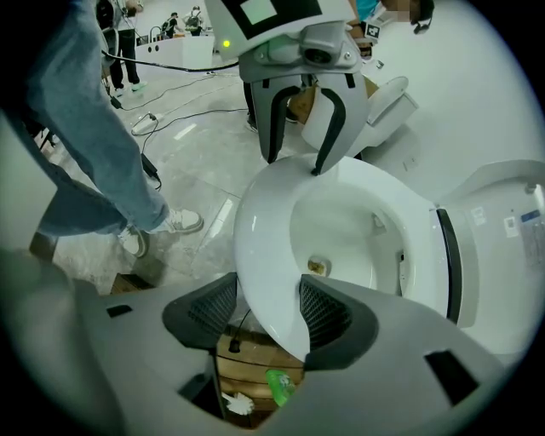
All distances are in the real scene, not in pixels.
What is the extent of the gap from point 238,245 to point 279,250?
0.034m

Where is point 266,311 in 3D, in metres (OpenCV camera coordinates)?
(-0.003, 0.078, 0.090)

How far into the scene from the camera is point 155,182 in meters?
0.514

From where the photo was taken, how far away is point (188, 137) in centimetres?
65.4

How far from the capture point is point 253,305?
9.2 cm

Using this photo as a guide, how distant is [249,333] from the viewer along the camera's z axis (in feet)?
1.273

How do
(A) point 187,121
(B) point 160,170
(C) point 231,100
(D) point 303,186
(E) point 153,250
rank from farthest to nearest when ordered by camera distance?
(C) point 231,100 → (A) point 187,121 → (B) point 160,170 → (E) point 153,250 → (D) point 303,186

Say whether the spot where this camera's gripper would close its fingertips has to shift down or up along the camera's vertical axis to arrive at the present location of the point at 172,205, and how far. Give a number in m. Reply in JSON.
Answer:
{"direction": "up", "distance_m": 0.092}

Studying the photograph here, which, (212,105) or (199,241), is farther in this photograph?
(212,105)

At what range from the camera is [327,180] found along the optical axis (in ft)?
0.537

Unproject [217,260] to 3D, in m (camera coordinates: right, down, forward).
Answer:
(-0.212, 0.185, 0.483)

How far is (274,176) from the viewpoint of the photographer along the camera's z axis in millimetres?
141

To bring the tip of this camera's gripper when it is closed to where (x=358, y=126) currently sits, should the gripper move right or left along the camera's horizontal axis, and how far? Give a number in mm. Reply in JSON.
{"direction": "right", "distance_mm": 89}

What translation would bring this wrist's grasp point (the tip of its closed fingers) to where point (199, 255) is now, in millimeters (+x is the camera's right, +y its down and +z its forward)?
(-277, 112, 363)

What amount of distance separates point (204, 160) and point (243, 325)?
795 millimetres

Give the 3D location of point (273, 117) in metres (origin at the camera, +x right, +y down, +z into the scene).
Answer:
(0.004, -0.101, 0.116)

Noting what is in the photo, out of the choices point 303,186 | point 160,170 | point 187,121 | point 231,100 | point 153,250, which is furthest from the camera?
point 231,100

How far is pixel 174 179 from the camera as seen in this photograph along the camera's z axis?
549 millimetres

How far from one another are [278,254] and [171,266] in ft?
1.764

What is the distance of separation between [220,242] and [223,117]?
875 mm

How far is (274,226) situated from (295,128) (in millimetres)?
1175

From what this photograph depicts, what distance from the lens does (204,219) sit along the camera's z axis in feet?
1.734

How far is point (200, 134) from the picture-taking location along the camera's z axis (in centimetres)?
68.5

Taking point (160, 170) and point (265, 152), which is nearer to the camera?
point (265, 152)

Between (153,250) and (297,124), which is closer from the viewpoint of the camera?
(153,250)

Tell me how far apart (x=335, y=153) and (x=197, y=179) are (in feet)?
2.101

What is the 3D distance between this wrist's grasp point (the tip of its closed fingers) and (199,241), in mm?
481
